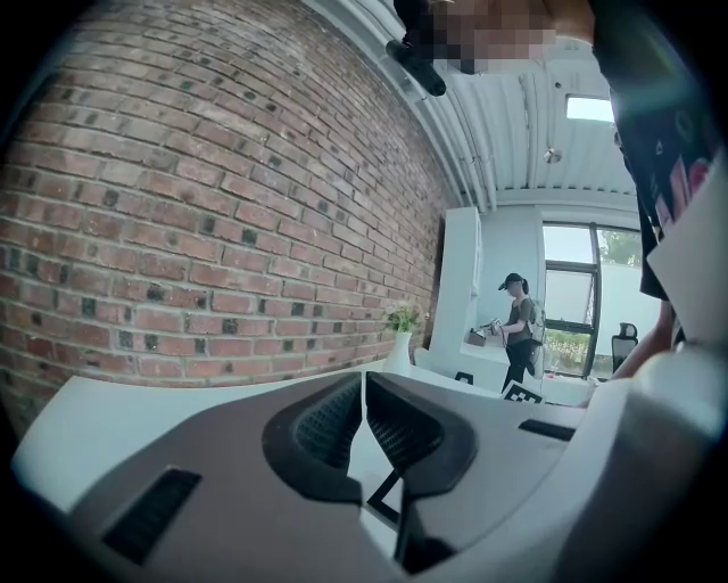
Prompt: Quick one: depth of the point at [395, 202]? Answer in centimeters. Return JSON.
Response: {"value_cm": 89.0}

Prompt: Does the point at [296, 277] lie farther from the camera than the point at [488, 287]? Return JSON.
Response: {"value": false}

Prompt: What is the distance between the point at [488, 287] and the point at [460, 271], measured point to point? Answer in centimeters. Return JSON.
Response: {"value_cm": 125.3}

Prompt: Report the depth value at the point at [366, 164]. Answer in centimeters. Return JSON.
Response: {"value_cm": 69.5}

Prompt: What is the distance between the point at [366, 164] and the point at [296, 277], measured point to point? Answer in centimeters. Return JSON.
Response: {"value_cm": 61.0}

